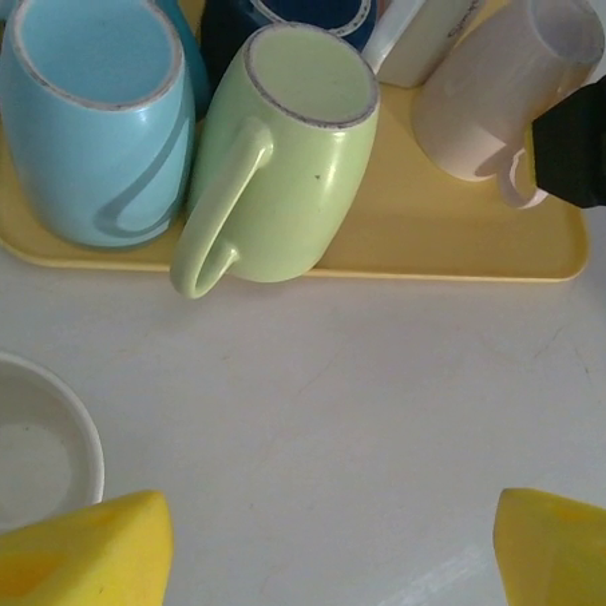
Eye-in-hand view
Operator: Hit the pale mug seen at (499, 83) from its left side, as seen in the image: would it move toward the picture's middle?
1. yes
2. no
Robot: 2. no
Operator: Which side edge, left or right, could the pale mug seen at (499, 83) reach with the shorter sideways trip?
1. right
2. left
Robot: 1. right
